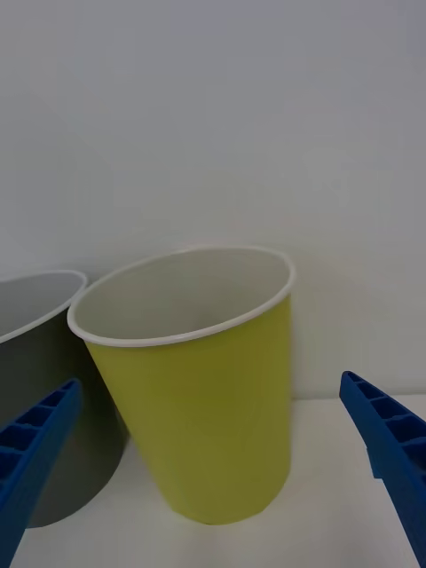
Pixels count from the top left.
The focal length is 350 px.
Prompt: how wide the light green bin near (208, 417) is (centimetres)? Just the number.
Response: 16.5

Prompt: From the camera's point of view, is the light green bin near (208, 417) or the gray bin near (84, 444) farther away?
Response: gray bin

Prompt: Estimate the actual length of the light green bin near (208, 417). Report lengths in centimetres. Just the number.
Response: 27.1

